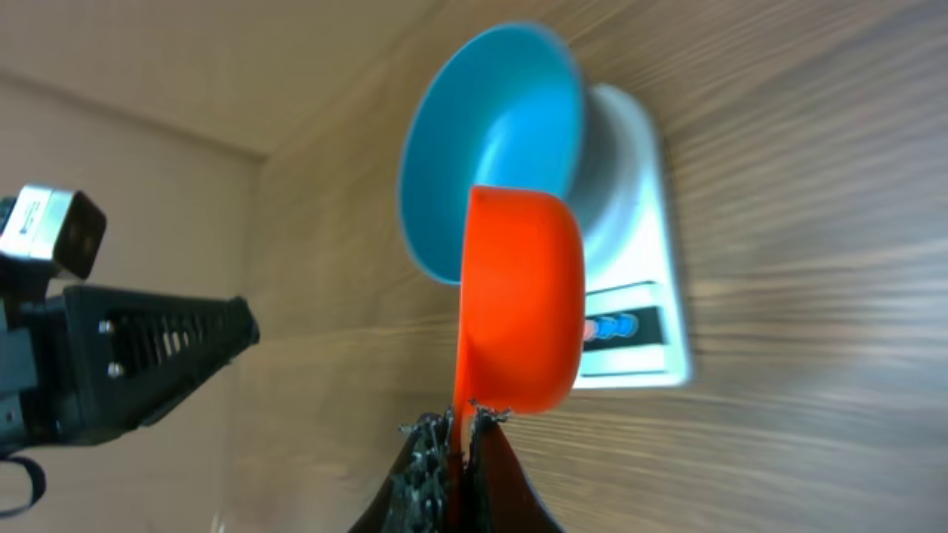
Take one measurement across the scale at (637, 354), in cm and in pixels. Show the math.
Real size: about 19.3 cm
Edge pixels: (623, 93), (632, 387)
Size in the image = sqrt((632 - 623)^2 + (387 - 93)^2) = 294 px
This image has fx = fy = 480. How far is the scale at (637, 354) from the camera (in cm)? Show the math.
Distance from the camera = focal length * real size / size in the image = 480 * 19.3 / 294 = 31.5 cm
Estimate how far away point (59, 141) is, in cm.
76.2
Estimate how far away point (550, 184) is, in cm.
33.4
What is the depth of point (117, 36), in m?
0.617
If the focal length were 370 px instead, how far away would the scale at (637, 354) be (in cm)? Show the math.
Distance from the camera = focal length * real size / size in the image = 370 * 19.3 / 294 = 24.3 cm
